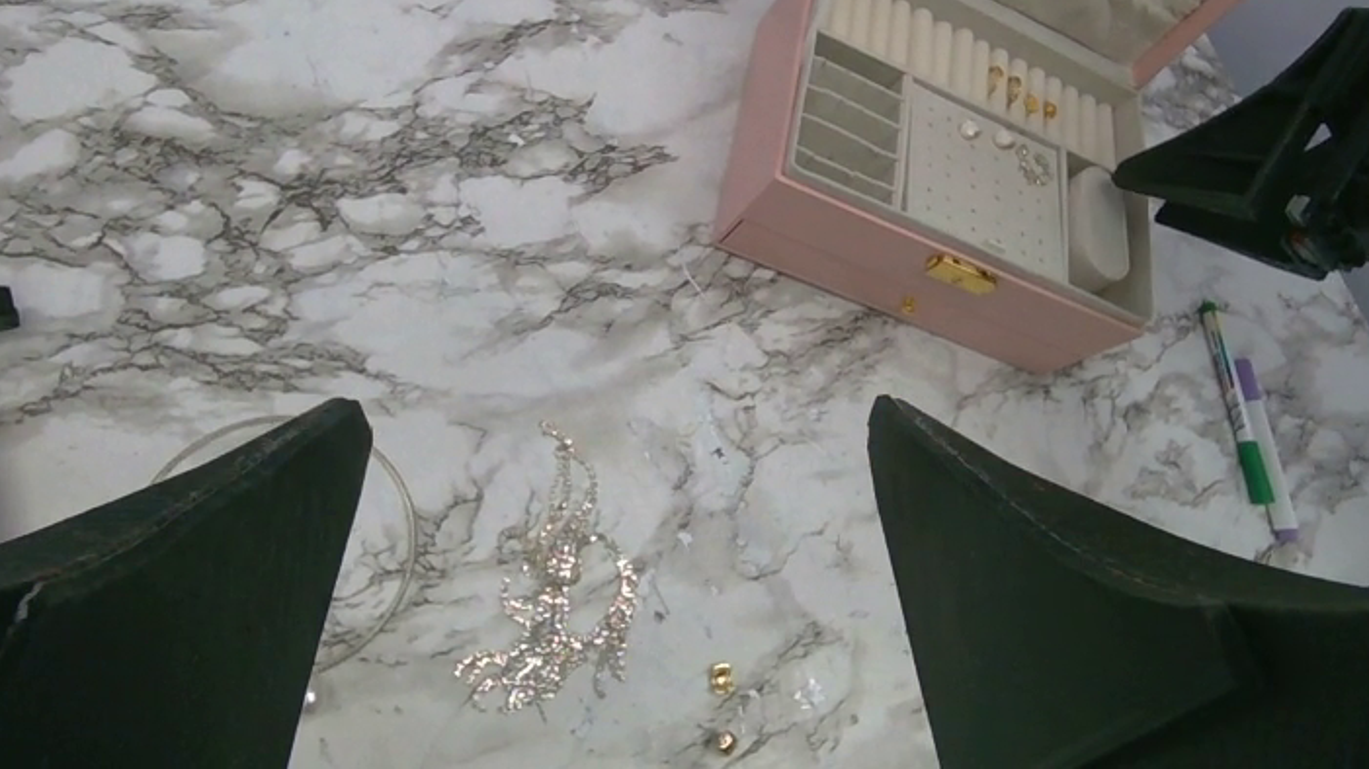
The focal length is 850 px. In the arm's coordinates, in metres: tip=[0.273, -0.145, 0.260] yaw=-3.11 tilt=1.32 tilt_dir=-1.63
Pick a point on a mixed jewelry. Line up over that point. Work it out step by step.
Mixed jewelry: pixel (553, 604)
Where the gripper would land: (431, 582)
Gap right in the picture ~ 0.053 m
Gap up in the picture ~ -0.008 m
Picture right, in the arm's axes = (cos(yaw), sin(yaw)) = (cos(-3.11), sin(-3.11)) = (-1.000, -0.032)
Picture up, in the arm's axes = (-sin(yaw), cos(yaw)) = (0.032, -1.000)
Move = gap right * picture right + gap up * picture up = 0.053 * (-1.000, -0.032) + (-0.008) * (0.032, -1.000) = (-0.053, 0.006) m
Goal = tip + move = (0.273, -0.145) + (-0.053, 0.006) = (0.220, -0.139) m
Distance to move = sqrt((-0.053)**2 + 0.006**2) = 0.053 m
Lined up before the move (within 0.02 m)? 0.053 >= 0.02, so no
